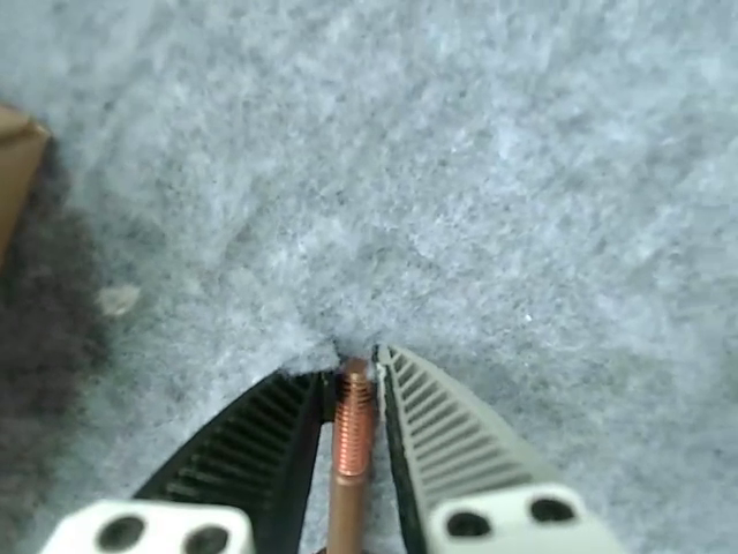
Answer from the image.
> What's the camera depth reading for the spot at (426, 472)?
8.6 cm
> What's the camera depth reading for the spot at (650, 373)?
11.3 cm
> What's the camera depth reading for the spot at (554, 396)?
11.7 cm
> What's the camera depth reading for the spot at (572, 341)?
11.0 cm
> What's the camera depth reading for the spot at (537, 129)?
9.1 cm
> What's the camera depth reading for the spot at (15, 119)?
8.6 cm
> How far is the spot at (172, 462) from me, looking through this camera?
8.9 cm
